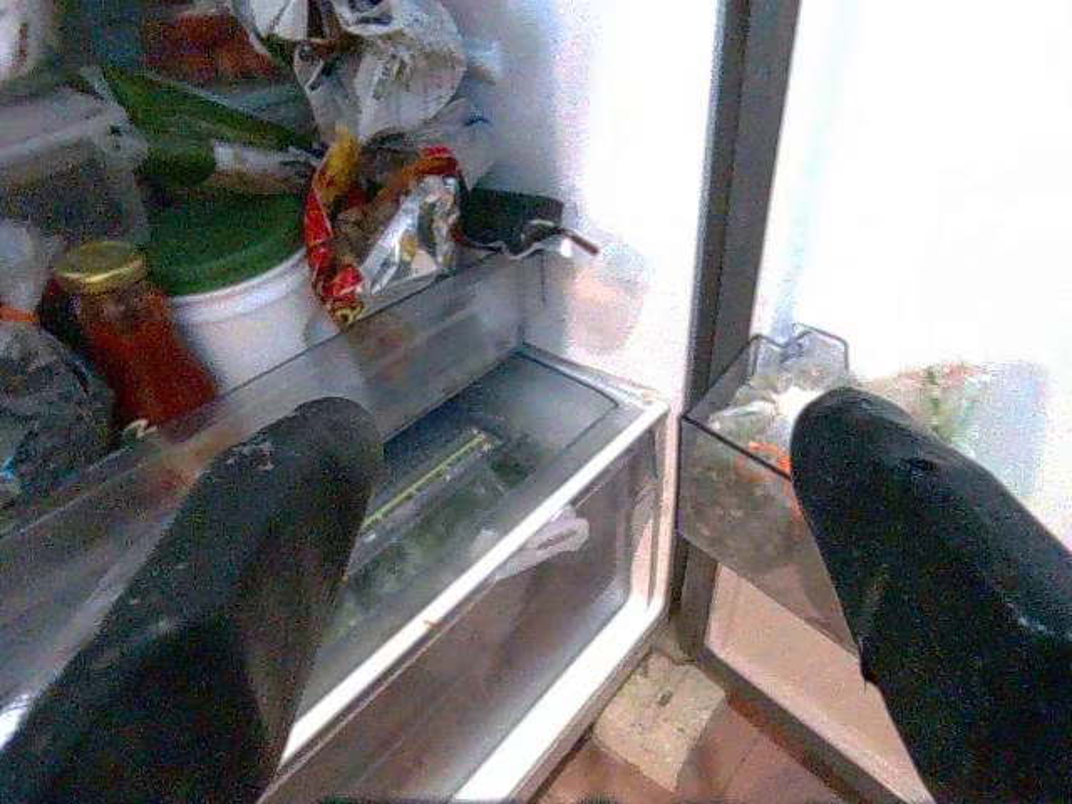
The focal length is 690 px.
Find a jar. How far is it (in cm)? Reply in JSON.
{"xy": [158, 381], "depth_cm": 35.7}
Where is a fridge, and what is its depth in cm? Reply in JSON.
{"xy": [541, 392], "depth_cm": 54.9}
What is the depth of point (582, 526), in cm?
45.3
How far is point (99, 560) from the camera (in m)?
0.359
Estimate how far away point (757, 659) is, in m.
0.622
